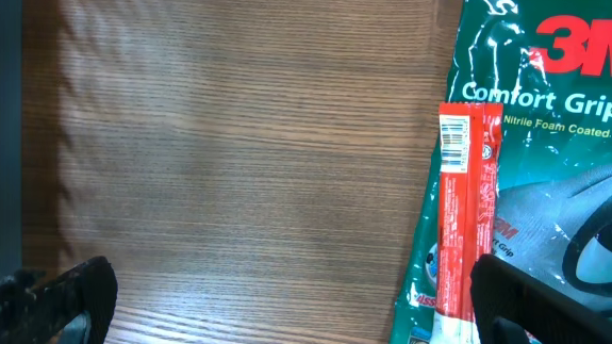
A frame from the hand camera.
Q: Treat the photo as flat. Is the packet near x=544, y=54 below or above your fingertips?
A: Above
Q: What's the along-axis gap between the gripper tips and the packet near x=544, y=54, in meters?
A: 0.114m
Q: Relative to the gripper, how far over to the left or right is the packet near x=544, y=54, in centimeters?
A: Right by 13.2cm
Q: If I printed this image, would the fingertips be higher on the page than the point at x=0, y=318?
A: Yes
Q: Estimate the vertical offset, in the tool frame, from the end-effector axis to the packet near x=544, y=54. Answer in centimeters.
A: Up by 3.9cm
